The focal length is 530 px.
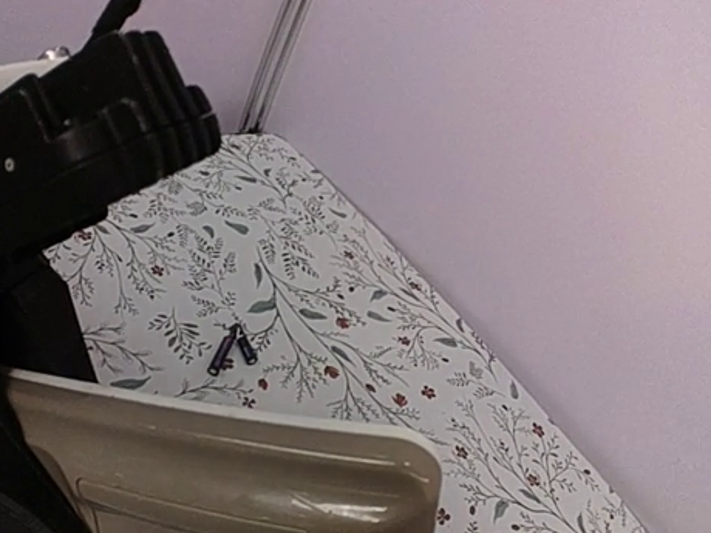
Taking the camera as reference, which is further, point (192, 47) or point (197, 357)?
point (192, 47)

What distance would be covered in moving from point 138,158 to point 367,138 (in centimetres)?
69.2

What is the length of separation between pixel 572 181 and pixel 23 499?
0.570 meters

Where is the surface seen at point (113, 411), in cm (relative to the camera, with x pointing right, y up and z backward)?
(-5.2, -3.1, -10.1)

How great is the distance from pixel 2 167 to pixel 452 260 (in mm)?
633

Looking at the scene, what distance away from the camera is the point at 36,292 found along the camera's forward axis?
122mm

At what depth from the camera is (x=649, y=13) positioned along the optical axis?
1.477 feet

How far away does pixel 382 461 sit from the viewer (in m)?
0.091

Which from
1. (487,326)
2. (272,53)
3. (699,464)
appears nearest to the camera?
(699,464)

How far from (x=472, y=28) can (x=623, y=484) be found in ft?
1.893

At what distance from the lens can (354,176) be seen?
76.5 cm

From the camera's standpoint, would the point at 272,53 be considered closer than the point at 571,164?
No

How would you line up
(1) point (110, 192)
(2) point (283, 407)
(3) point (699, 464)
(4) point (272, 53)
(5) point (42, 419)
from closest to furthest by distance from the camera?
(1) point (110, 192), (5) point (42, 419), (2) point (283, 407), (3) point (699, 464), (4) point (272, 53)

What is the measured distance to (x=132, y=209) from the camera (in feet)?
1.848

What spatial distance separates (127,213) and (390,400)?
352 millimetres

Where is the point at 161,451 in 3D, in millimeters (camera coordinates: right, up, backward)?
(-39, -37, -97)

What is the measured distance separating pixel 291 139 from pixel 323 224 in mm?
223

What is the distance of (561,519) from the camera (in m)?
0.466

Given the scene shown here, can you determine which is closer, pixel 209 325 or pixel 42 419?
pixel 42 419

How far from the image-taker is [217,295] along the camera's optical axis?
0.515 metres

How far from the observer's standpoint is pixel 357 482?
0.298 ft

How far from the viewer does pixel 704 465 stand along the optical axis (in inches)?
18.48

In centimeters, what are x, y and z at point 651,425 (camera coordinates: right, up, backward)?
(33.6, -17.3, -51.2)
